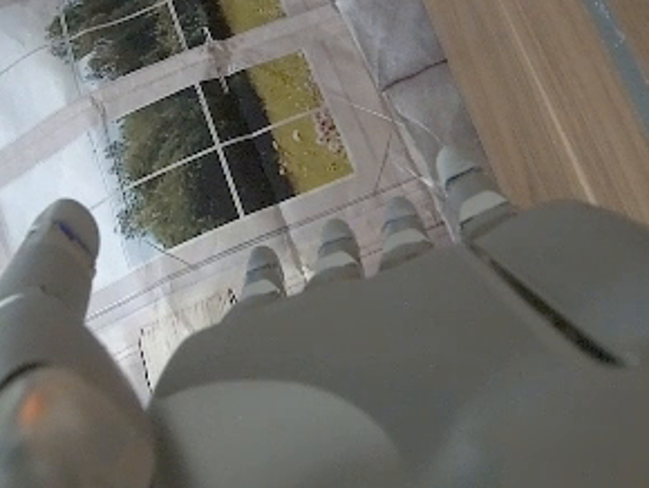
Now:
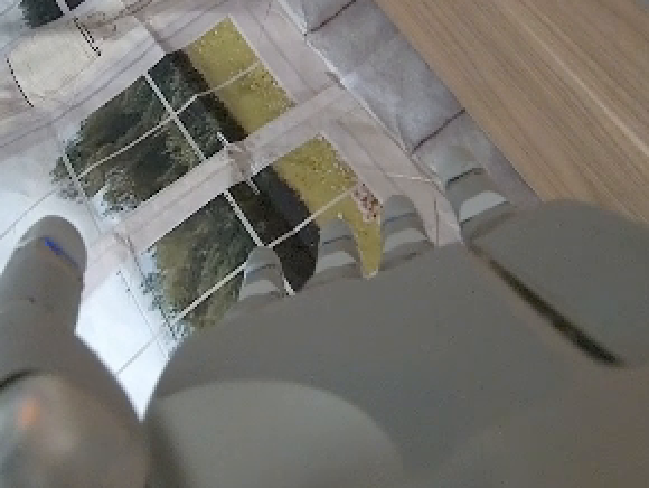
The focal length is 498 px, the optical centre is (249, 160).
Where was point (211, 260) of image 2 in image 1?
[170, 143]
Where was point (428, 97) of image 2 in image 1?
[415, 38]
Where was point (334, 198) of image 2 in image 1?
[296, 114]
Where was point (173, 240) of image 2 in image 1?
[141, 117]
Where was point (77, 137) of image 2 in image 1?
[76, 0]
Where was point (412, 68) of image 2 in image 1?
[409, 6]
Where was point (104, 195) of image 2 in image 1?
[89, 61]
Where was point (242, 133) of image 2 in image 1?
[228, 32]
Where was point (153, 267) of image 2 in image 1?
[119, 136]
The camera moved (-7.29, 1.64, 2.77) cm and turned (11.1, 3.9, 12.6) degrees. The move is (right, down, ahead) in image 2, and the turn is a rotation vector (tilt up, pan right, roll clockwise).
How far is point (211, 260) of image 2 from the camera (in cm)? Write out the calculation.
Same point in image 1: (170, 143)
Lens distortion: small, but non-square pixels can throw off triangulation
Depth ≈ 48.9 cm
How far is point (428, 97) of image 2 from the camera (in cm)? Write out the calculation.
Same point in image 1: (415, 38)
Lens distortion: small, but non-square pixels can throw off triangulation
Depth ≈ 55.8 cm
